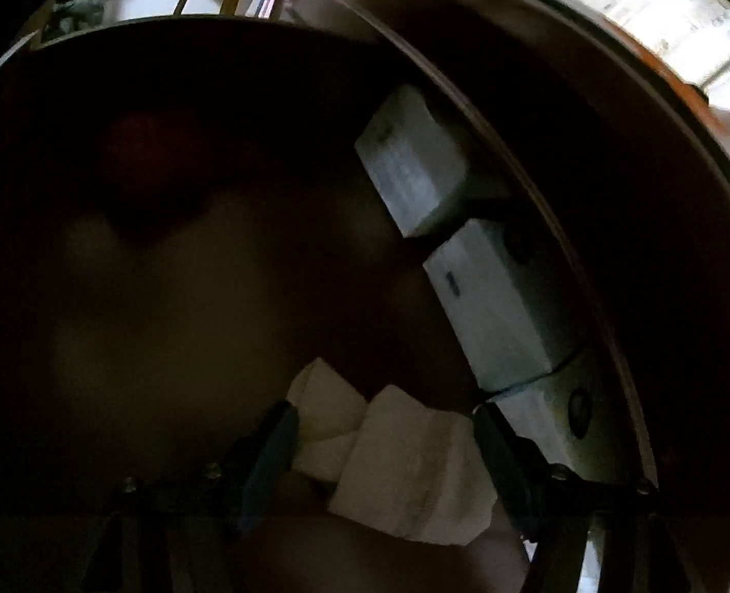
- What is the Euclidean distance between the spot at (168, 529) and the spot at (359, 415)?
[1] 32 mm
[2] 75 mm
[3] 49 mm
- [2] 75 mm
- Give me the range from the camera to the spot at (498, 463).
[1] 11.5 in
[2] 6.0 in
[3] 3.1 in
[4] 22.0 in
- [3] 3.1 in
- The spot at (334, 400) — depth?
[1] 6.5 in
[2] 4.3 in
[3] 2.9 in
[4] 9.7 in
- [2] 4.3 in
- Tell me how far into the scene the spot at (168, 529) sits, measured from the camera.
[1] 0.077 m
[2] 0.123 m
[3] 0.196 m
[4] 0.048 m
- [4] 0.048 m
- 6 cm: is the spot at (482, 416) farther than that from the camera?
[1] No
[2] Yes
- [2] Yes
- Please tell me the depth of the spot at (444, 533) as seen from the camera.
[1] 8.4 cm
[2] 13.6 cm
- [1] 8.4 cm
